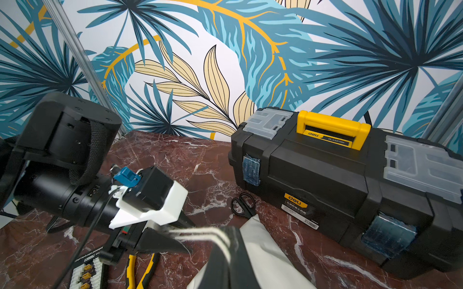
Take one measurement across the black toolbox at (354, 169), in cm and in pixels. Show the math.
True size: about 23.6 cm
Opposite edges: (336, 241), (367, 124)
Size in pixels = sqrt((367 - 336)^2 + (241 - 124)^2) = 121 px
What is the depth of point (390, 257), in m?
0.277
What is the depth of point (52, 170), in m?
0.180
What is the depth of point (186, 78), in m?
0.604
